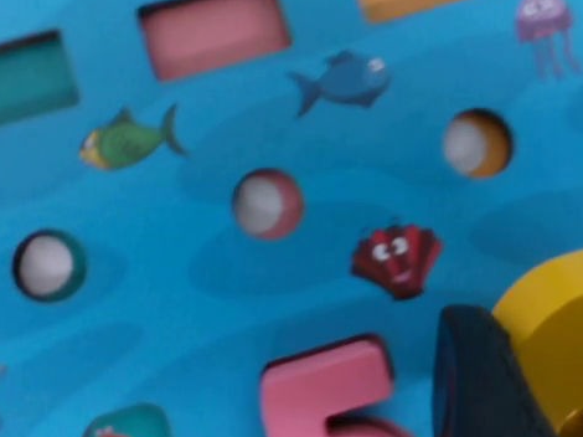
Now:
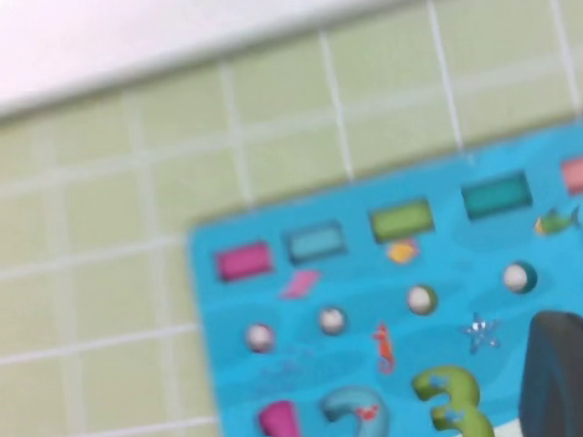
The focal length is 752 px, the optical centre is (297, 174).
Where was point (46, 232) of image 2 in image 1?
out of view
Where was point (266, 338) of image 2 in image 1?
out of view
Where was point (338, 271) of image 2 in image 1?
out of view
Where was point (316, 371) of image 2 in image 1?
out of view
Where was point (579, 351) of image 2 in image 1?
on the gripper
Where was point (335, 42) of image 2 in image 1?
out of view
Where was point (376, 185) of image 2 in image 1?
out of view
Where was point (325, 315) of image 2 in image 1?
out of view
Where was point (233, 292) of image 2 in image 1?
out of view
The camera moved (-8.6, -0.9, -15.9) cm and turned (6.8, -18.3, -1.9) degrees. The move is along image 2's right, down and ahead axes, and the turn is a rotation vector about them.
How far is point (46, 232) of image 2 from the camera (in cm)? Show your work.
Match in image 1: out of view, so can't triangulate
Depth ~ 38.6 cm
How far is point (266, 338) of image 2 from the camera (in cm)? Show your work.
Match in image 1: out of view, so can't triangulate
Depth ~ 33.6 cm
